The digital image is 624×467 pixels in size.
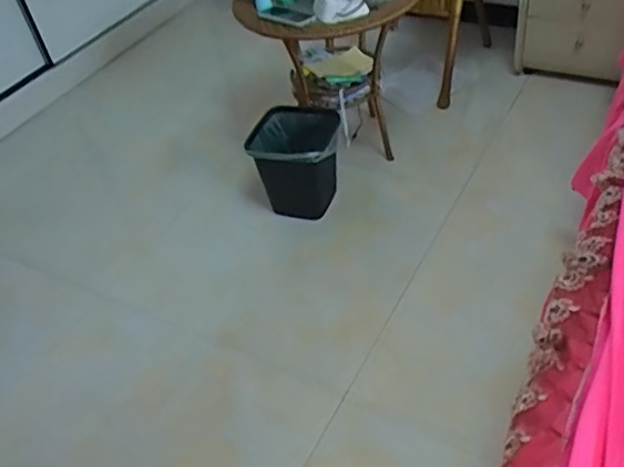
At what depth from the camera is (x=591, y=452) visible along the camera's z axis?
2.301 feet

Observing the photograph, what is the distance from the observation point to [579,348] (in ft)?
2.946

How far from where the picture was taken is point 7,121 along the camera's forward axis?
240.7 centimetres

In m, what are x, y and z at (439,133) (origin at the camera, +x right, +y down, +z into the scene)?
(0.459, -0.361, 2.220)

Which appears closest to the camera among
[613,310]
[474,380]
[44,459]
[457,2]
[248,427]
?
[613,310]

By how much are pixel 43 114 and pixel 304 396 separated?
1738 mm

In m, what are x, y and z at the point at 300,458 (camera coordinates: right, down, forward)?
(-0.025, 0.523, 1.439)

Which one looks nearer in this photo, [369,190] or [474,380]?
[474,380]

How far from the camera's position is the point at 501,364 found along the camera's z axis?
1.373 m

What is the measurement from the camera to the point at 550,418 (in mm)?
833

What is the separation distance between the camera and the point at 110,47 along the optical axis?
2.733m

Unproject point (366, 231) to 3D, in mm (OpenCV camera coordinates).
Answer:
(171, -5, 1940)

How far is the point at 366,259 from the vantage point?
1846 mm

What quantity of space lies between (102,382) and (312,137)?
98.4cm

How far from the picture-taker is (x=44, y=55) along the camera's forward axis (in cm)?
247.6

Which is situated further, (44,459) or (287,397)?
(44,459)

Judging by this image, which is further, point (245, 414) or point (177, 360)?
point (177, 360)

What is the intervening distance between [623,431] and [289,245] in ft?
4.249

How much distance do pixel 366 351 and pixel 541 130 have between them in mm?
1327

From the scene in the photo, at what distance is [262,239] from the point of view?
194.1 centimetres

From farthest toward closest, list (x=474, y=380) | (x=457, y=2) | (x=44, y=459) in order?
1. (x=457, y=2)
2. (x=44, y=459)
3. (x=474, y=380)

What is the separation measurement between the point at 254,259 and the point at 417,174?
2.007 feet

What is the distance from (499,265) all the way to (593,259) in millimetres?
626
